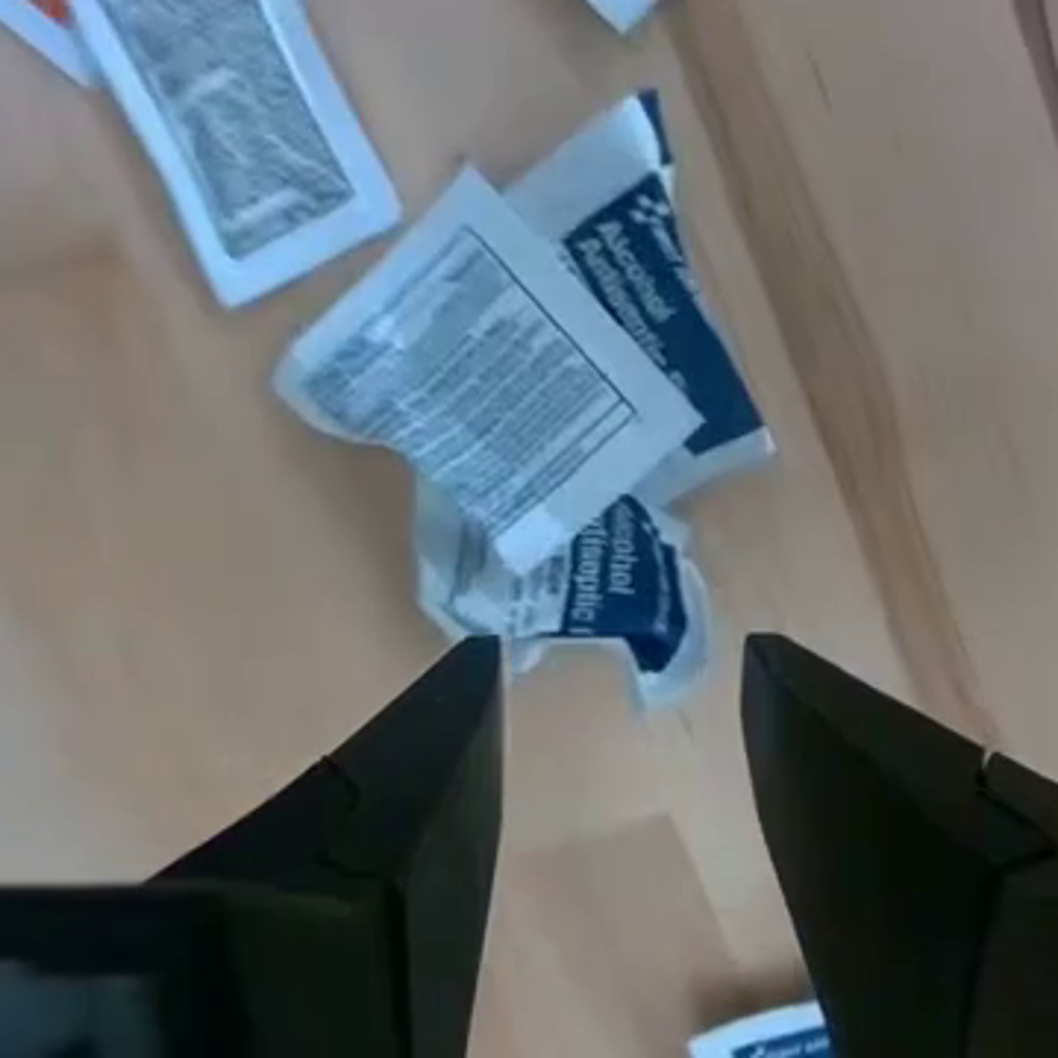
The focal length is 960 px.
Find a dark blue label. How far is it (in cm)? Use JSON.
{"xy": [627, 245], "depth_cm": 13.6}
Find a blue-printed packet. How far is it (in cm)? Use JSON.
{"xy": [595, 195], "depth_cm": 13.6}
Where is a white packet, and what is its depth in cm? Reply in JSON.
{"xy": [216, 69], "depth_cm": 13.9}
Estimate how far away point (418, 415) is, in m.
0.143
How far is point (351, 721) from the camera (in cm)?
16.3
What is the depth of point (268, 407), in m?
0.152
